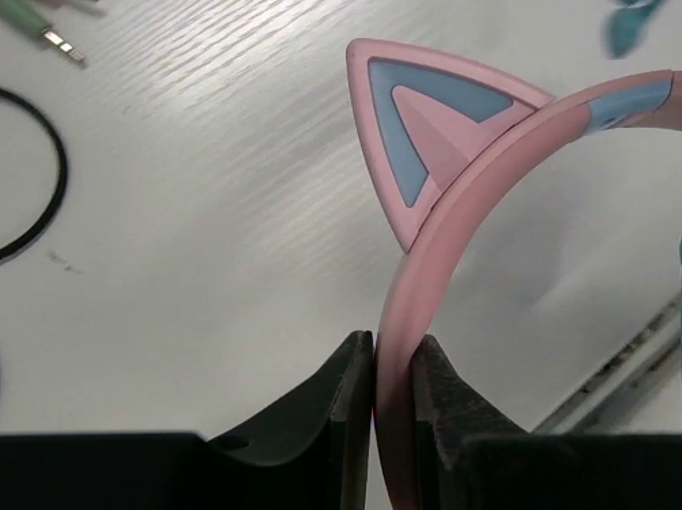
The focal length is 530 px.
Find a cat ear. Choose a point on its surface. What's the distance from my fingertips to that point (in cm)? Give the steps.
Where the fingertips would meet: at (392, 343), depth: about 14.9 cm
Cat ear: at (429, 108), depth: about 12.9 cm
Forward = object depth - fingertip depth = 12.9 - 14.9 = -2.0 cm
Right of the fingertips: about 1.0 cm
Down from the fingertips: about -5.9 cm
Distance = sqrt(forward^2 + right^2 + down^2) = sqrt((-2.0)^2 + 1.0^2 + (-5.9)^2) = 6.3 cm
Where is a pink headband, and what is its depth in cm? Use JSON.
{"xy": [474, 158], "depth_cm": 13.1}
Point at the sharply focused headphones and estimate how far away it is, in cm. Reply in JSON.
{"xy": [453, 128], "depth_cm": 13.0}
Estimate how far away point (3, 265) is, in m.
0.193
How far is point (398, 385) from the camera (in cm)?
12.5
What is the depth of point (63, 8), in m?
0.191
